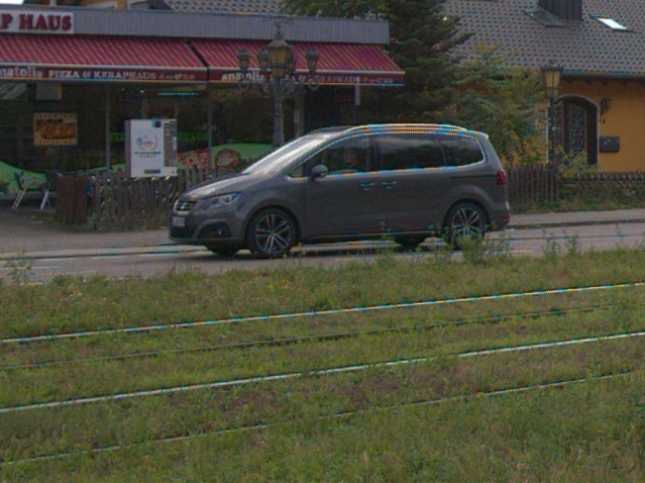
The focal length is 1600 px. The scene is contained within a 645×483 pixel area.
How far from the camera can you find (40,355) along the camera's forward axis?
12.0 m

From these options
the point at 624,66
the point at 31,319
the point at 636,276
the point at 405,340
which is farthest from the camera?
the point at 624,66

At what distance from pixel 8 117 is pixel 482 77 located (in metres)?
13.1

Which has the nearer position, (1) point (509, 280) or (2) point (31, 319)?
(2) point (31, 319)

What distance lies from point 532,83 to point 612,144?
35.1 ft

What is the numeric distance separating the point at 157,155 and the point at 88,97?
10.7m

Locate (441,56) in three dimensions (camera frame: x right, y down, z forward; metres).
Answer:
(2.78, -4.17, 37.79)

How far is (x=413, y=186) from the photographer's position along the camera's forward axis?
22259mm

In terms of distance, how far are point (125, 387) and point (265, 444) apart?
2.35 m

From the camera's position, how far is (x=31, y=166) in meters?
40.0

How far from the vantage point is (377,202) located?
21865 mm

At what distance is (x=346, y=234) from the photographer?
71.5 ft

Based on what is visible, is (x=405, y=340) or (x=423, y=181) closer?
(x=405, y=340)

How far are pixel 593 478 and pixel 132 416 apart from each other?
3.21 metres

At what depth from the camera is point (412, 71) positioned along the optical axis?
3675 centimetres

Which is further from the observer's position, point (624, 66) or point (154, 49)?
point (624, 66)

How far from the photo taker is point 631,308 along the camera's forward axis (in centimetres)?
1361

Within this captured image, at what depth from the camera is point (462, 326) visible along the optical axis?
12.9 metres

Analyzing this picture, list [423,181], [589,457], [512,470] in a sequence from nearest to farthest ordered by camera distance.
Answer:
[512,470] → [589,457] → [423,181]

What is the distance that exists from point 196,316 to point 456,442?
21.8ft

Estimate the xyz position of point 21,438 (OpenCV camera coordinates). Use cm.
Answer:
(-146, 92, 829)

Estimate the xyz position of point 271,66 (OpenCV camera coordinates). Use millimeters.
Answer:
(-1004, -3356, 32599)

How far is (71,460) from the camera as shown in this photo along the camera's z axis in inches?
299
